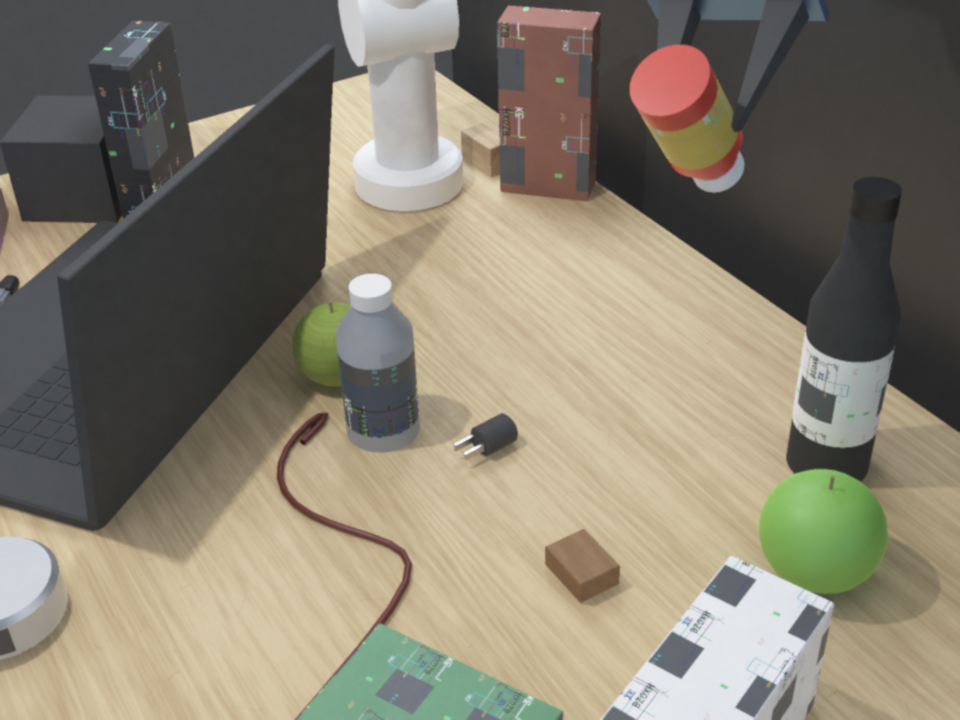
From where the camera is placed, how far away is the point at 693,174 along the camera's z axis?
0.704 metres

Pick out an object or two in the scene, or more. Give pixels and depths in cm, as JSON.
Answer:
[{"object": "bottle", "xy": [849, 342], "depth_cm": 84.9}, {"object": "block", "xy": [481, 148], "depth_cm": 129.7}]

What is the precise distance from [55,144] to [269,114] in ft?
1.146

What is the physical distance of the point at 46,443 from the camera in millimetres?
972

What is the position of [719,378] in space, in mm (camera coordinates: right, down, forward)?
(193, 15, 1033)

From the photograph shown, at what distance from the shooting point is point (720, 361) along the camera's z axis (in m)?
1.051

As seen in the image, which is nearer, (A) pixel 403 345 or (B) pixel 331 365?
(A) pixel 403 345

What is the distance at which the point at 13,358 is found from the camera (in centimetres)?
105.9

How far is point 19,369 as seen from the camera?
1.047 meters

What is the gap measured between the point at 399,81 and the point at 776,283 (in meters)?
0.396

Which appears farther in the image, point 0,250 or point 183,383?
point 0,250

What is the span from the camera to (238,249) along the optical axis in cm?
97.6

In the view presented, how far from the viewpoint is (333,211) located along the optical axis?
1.259m

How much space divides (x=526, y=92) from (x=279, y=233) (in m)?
0.304

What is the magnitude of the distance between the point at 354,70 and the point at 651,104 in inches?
102.13

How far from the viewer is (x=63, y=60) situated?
325.1cm

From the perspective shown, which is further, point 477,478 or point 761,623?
point 477,478

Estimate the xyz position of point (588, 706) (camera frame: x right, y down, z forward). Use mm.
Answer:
(66, 211, 781)
